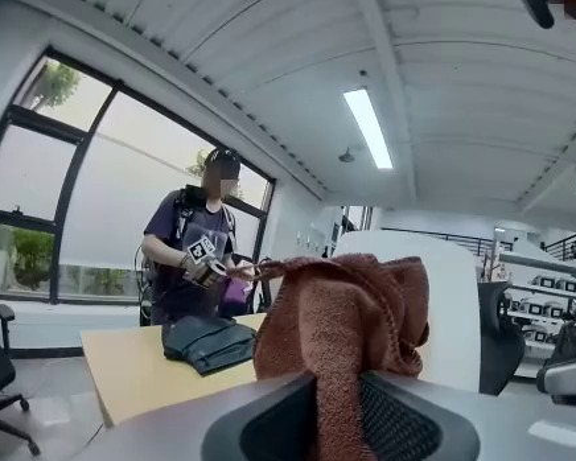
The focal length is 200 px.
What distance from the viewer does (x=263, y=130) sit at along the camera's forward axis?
2806 mm

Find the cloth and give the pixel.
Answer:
(342, 332)

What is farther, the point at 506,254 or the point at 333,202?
the point at 333,202

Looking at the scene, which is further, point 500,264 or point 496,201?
point 496,201

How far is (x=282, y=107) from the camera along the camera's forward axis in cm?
230.0

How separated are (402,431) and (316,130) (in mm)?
2888

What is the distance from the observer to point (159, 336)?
616mm

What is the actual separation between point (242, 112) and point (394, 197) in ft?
9.254

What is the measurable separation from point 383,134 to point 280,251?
6.748 feet

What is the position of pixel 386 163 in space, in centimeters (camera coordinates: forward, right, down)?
(216.0, 110.6, -83.4)

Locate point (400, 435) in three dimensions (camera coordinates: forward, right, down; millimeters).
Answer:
(43, 40, 78)

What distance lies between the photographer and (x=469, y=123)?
1476 millimetres

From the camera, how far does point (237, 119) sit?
246.0cm

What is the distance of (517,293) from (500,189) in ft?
5.349

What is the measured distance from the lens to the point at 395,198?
339.5 cm

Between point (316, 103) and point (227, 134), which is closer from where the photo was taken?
point (316, 103)

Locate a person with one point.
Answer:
(167, 219)

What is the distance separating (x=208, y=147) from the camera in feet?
8.689

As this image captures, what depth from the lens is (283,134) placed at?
2.816 metres

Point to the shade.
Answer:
[448,319]
